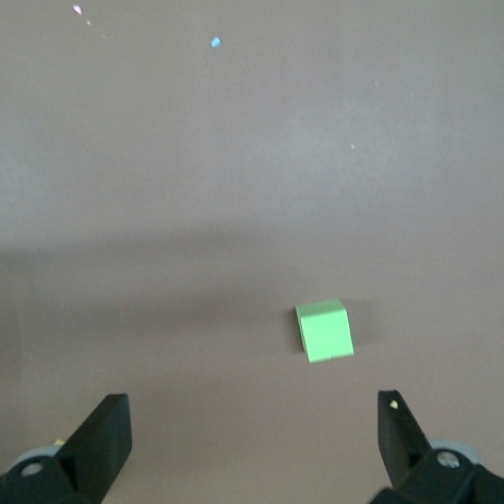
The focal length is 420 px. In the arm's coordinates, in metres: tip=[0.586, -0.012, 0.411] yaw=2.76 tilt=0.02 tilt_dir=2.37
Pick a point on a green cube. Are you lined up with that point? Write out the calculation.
Green cube: at (325, 328)
Spot straight below the gripper: (266, 250)
Error right in the image ≈ 0.073 m
Error up in the image ≈ -0.094 m
Image right, in the arm's axes = (cos(yaw), sin(yaw)) = (cos(2.76), sin(2.76)) = (-0.928, 0.372)
Image up, in the arm's axes = (-sin(yaw), cos(yaw)) = (-0.372, -0.928)
Move = error right × image right + error up × image up = 0.073 × (-0.928, 0.372) + (-0.094) × (-0.372, -0.928) = (-0.033, 0.114) m
Goal = tip + move = (0.586, -0.012) + (-0.033, 0.114) = (0.553, 0.102) m
Length of the move = √((-0.033)² + 0.114²) = 0.119 m
Lined up (within 0.02 m)? 0.119 ≥ 0.02, so no
